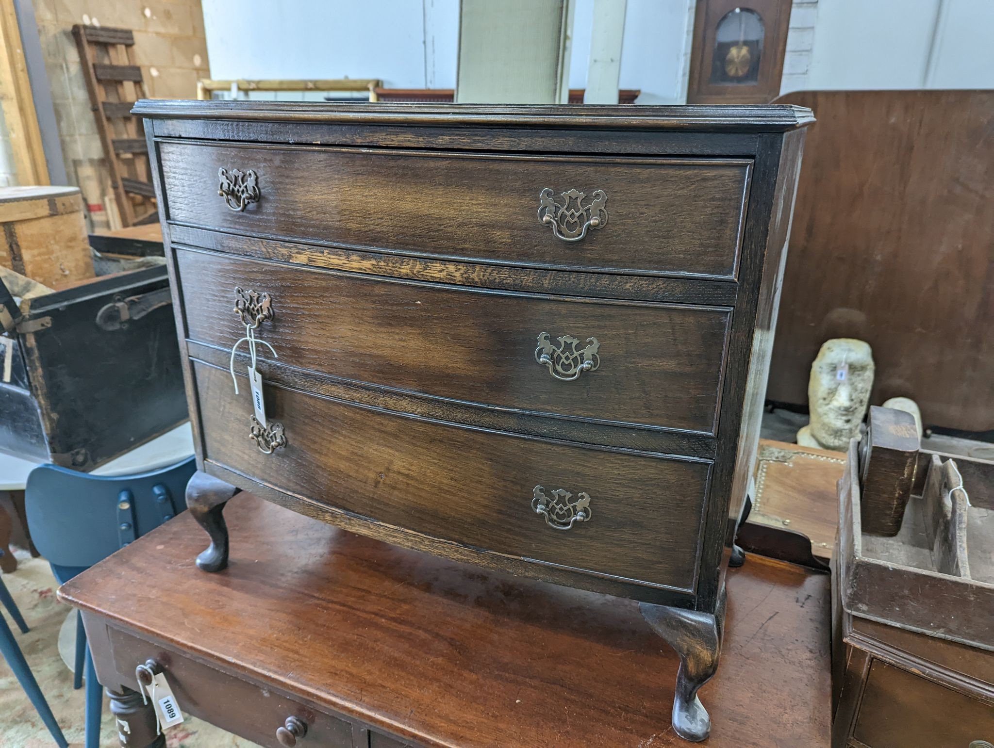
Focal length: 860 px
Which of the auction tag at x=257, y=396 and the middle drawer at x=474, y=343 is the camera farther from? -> I think the auction tag.
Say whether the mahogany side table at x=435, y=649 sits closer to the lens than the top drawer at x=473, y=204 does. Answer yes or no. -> No.
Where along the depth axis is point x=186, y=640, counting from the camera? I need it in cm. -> Looks like 115.3 centimetres.
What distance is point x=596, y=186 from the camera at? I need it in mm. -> Close to 856 millimetres.
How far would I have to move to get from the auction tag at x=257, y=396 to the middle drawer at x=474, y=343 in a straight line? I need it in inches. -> I get 13.1 inches.
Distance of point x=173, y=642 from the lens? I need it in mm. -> Roughly 1160 millimetres.
